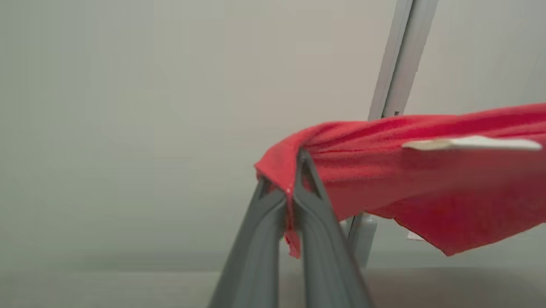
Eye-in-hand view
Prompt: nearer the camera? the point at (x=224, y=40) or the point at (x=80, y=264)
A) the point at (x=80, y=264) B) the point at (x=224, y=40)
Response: B

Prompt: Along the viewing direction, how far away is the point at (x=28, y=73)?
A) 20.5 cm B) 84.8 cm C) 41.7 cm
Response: C

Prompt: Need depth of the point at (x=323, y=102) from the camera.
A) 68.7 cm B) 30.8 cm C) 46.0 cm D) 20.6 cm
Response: C

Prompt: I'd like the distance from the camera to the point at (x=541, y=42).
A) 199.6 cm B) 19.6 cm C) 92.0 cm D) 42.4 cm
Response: D

